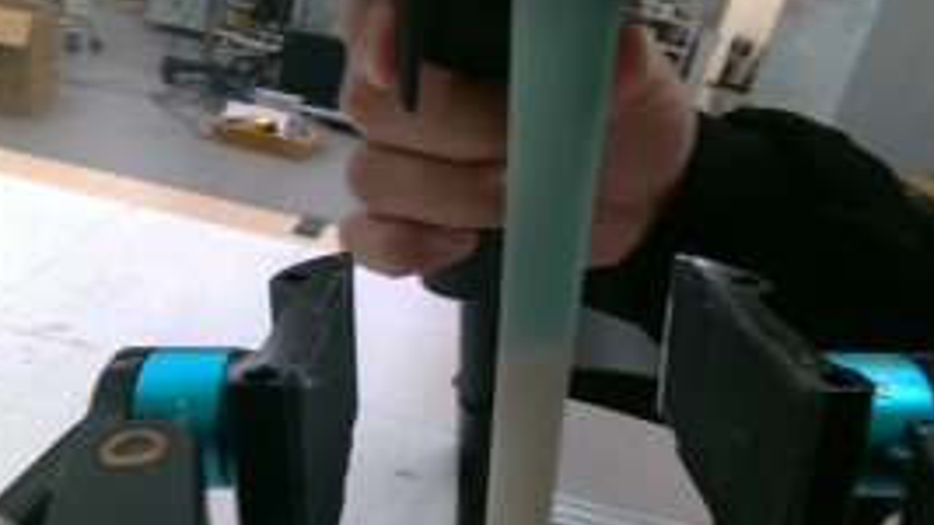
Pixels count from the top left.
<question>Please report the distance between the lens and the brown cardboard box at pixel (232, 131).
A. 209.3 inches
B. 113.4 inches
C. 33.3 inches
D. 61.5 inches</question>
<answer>B</answer>
